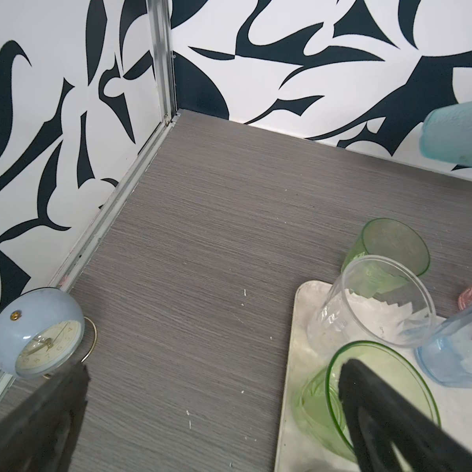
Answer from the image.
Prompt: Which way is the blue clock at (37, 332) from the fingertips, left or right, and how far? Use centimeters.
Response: left: 17.4 cm

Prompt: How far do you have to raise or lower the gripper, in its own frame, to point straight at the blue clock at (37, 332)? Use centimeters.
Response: down: 12.2 cm

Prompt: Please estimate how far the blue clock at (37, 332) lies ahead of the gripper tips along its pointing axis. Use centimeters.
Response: ~13.1 cm

